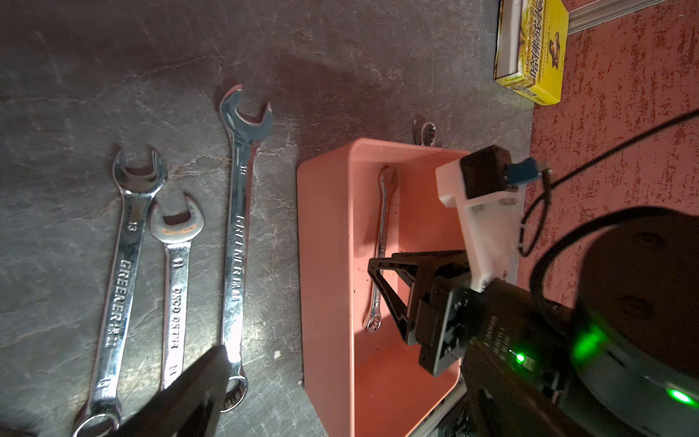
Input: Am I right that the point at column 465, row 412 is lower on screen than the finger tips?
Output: yes
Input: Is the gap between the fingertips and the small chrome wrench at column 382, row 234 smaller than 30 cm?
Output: yes
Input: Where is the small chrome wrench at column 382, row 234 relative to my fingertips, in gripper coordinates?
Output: right: 4.2 cm; down: 5.8 cm; forward: 18.4 cm
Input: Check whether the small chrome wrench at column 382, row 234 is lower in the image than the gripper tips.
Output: no
